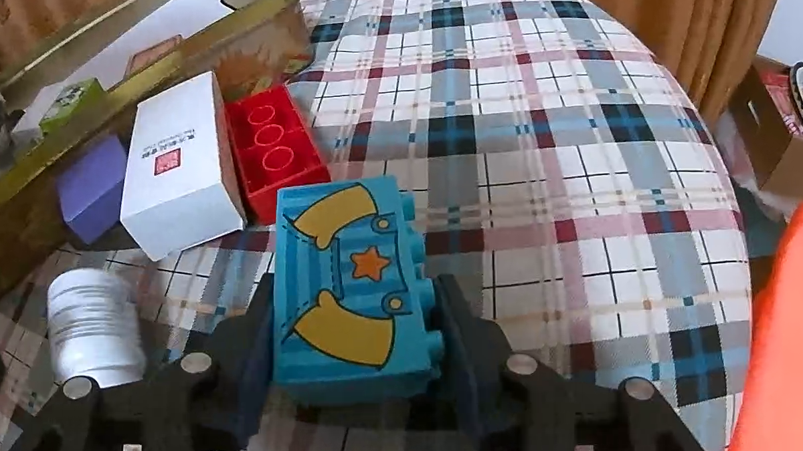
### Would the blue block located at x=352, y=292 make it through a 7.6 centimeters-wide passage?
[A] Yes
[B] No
[A]

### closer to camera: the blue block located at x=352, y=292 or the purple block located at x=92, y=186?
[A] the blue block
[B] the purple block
[A]

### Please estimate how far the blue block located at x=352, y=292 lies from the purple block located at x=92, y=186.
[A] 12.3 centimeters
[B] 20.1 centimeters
[A]

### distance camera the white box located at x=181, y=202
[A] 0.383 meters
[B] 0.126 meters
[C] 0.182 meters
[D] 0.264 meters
[B]

